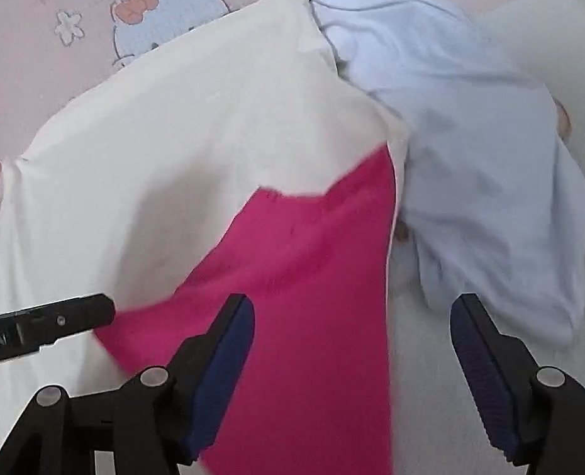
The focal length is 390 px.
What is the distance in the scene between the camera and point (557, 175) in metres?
0.204

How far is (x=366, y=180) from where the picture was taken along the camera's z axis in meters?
0.246

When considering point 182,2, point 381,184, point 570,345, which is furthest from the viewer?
point 182,2

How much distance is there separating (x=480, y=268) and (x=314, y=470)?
0.151 metres

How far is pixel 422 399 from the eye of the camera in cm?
19.8

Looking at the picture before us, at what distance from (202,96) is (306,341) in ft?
0.894

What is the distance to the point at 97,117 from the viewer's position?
0.442 m

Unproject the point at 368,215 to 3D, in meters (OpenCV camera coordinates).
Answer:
(0.047, -0.013, 0.237)

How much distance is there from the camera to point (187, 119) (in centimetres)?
36.6

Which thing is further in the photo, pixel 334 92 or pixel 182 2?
pixel 182 2

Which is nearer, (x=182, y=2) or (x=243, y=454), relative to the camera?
(x=243, y=454)

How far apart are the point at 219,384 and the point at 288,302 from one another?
15.3 centimetres

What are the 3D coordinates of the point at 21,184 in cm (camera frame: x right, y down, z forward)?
(-38.4, -5.8, 44.3)

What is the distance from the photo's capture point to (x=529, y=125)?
21.8 cm

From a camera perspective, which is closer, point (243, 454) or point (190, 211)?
point (243, 454)

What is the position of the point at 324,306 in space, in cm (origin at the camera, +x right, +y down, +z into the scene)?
(1.9, 4.2, 23.3)

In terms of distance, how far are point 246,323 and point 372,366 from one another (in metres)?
0.126

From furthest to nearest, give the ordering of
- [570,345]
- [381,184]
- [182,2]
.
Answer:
[182,2], [381,184], [570,345]

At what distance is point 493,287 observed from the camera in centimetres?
19.8

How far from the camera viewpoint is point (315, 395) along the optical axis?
0.701 ft

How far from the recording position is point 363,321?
8.78 inches

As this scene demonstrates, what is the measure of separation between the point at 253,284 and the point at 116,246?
0.147 meters

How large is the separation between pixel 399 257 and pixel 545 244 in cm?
9.1
